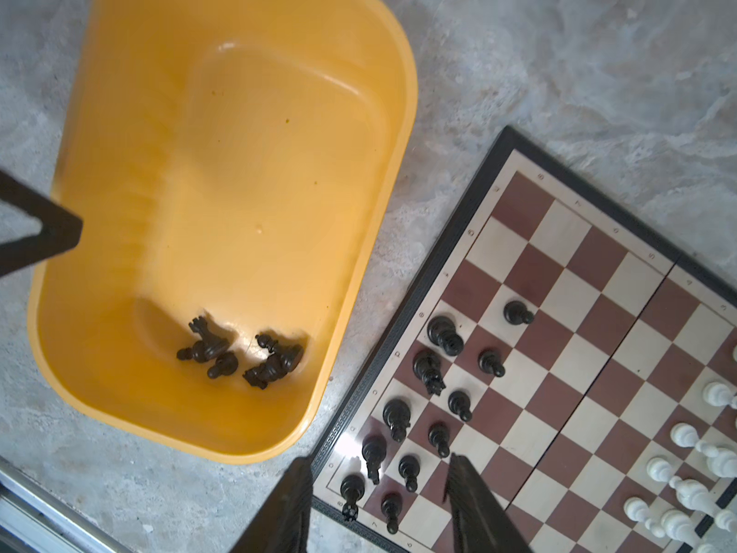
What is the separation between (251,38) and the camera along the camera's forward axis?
8.76 inches

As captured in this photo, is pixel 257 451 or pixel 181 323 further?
pixel 181 323

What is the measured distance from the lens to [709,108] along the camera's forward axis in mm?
218

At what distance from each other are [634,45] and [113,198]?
0.353m

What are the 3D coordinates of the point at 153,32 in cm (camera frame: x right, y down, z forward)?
(-12.2, -13.0, 19.1)

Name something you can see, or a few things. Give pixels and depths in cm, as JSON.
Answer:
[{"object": "board", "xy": [575, 335], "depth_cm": 21.3}]

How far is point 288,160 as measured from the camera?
0.742 feet

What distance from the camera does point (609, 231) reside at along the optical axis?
208 millimetres

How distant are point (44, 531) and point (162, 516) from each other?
9.9 centimetres

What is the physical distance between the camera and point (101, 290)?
20.8 cm

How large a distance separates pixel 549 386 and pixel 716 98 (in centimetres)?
22.1

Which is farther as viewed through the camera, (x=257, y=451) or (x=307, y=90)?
(x=307, y=90)

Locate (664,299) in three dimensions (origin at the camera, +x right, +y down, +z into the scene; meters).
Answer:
(0.208, 0.015, 0.209)

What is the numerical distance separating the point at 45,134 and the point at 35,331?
14.2 centimetres

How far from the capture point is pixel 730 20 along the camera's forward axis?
21.5 cm

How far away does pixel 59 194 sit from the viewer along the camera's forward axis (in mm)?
171

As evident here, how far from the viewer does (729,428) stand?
0.698 feet

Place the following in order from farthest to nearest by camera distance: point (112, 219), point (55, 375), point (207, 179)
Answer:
1. point (207, 179)
2. point (112, 219)
3. point (55, 375)
